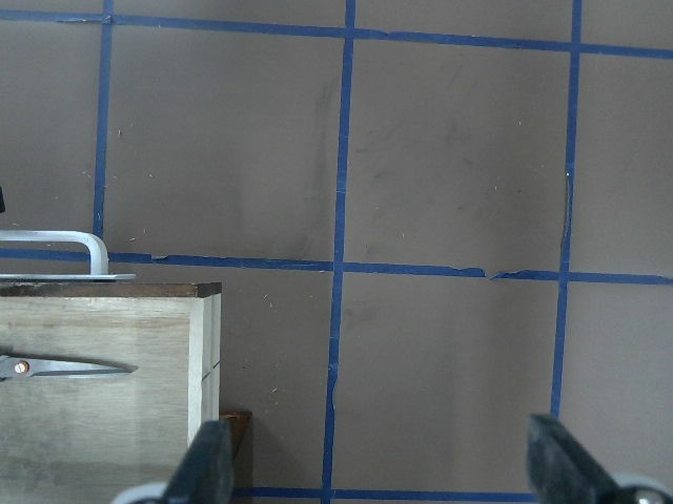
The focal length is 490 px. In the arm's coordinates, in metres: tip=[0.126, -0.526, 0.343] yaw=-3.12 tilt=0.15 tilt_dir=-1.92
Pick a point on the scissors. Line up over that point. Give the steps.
Scissors: pixel (15, 366)
Where the gripper would land: (336, 320)
Gap right in the picture ≈ -0.241 m
Gap up in the picture ≈ -0.013 m
Picture right, in the arm's axes = (cos(yaw), sin(yaw)) = (cos(-3.12), sin(-3.12)) = (-1.000, -0.022)
Picture up, in the arm's axes = (-sin(yaw), cos(yaw)) = (0.022, -1.000)
Move = gap right × picture right + gap up × picture up = -0.241 × (-1.000, -0.022) + (-0.013) × (0.022, -1.000) = (0.241, 0.018) m
New position = tip + move = (0.126, -0.526) + (0.241, 0.018) = (0.367, -0.508) m
Distance to move = √(0.241² + 0.018²) = 0.242 m
Lined up before the move (within 0.02 m)? 0.242 ≥ 0.02, so no
